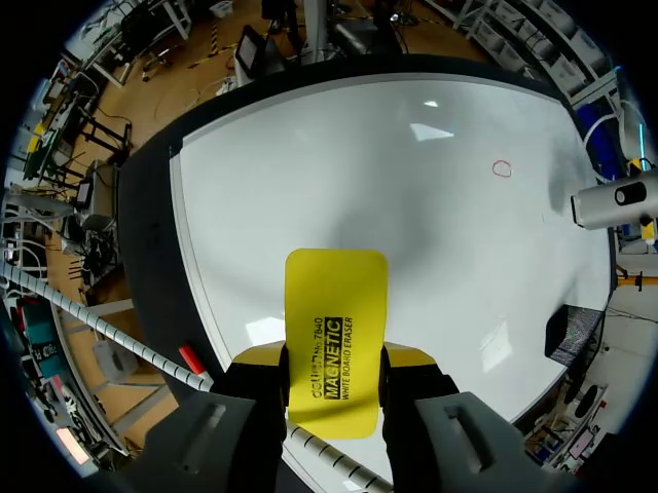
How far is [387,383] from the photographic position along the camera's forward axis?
7.2cm

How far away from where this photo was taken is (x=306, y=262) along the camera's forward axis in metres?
0.09

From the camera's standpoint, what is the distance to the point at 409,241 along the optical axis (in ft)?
0.64

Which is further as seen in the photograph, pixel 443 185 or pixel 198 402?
pixel 443 185

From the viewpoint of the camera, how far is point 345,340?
8.7cm

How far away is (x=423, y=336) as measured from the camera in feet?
0.64

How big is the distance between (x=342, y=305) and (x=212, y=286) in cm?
16.3

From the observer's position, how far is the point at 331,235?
7.68 inches

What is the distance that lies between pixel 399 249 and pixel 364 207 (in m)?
0.05

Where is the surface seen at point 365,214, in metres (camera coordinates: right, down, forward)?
(0.029, -0.034, 0.196)

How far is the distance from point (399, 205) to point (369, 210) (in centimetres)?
3.0

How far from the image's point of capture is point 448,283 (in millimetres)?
195

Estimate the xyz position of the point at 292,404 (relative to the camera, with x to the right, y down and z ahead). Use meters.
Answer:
(-0.020, 0.074, 0.084)

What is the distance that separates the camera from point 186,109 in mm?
976

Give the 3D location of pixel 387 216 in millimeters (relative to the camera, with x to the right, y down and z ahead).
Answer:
(49, -33, 196)

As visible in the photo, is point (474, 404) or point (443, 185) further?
point (443, 185)

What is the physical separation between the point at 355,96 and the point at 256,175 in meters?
0.14

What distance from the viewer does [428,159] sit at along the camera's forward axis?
0.20 meters

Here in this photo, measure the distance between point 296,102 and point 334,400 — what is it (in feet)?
0.87

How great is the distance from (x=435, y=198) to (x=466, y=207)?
4.0 centimetres
